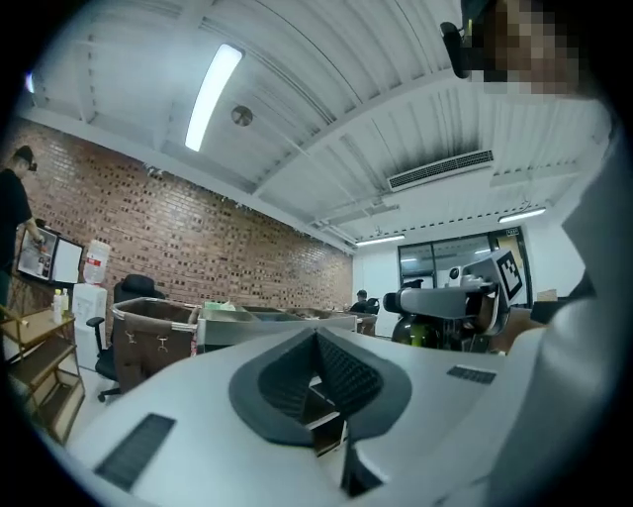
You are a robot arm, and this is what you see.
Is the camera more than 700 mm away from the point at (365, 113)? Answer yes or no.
Yes
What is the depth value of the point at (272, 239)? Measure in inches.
140 in
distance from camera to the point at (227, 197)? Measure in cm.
279 cm
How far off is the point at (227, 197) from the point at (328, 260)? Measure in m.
3.57 m
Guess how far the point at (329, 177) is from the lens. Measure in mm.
2919 mm
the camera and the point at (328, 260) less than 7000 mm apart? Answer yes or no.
Yes
